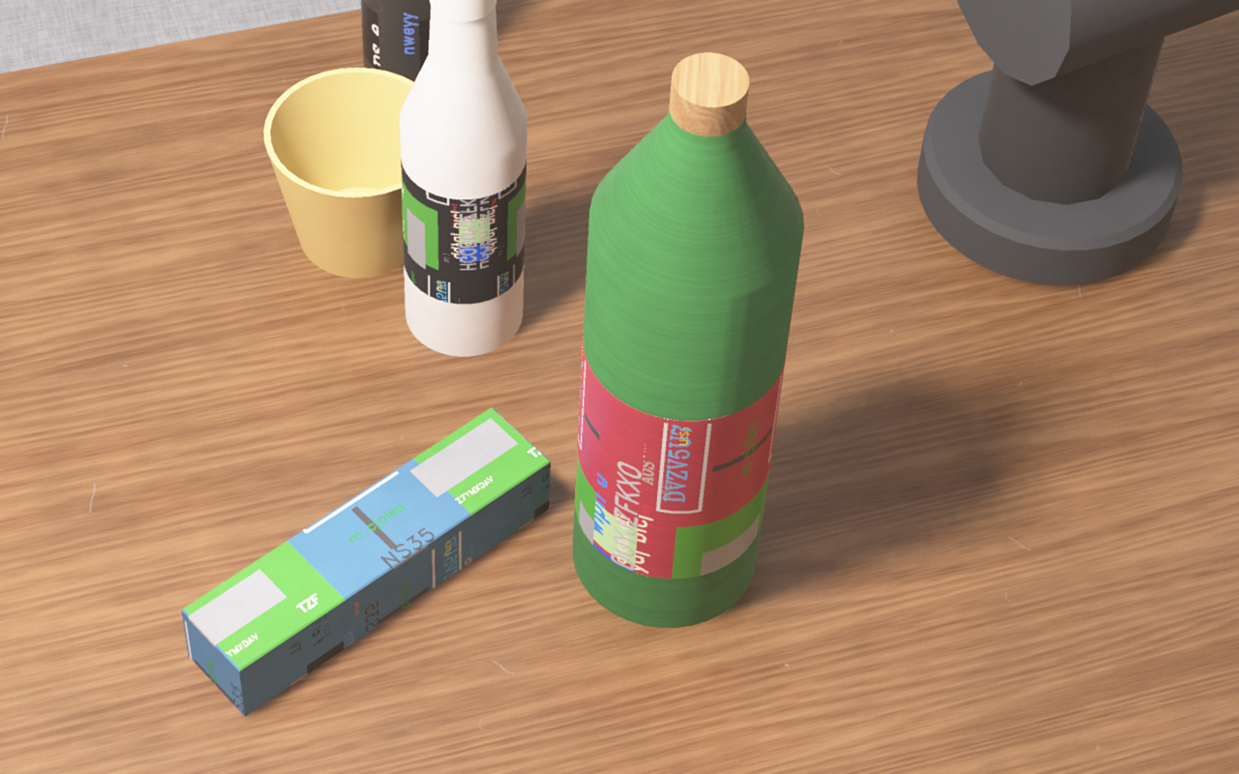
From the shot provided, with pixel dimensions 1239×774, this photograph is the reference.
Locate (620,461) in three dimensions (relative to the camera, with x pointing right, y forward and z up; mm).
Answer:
(1, 1140, -33)

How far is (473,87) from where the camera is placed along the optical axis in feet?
3.928

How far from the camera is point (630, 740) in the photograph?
3.886 feet

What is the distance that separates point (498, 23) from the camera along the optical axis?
1479 mm

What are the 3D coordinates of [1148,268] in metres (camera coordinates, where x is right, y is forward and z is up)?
(0.278, 1.382, 0.062)

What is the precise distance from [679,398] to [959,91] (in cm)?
39.1

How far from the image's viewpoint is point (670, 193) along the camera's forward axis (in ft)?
3.381

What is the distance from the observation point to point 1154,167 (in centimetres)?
138.0

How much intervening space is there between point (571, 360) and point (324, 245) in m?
0.139

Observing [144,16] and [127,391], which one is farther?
[144,16]

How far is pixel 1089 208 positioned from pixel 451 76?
0.363 metres

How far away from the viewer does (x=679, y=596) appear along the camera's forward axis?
1.204 metres

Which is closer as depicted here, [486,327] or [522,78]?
[486,327]

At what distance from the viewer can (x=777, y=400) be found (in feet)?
3.738

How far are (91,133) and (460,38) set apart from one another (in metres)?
0.317

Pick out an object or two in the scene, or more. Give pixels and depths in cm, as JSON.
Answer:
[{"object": "box", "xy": [366, 560], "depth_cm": 119.3}, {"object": "cup", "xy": [343, 155], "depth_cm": 137.3}]

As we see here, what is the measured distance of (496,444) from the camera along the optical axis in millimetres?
1239
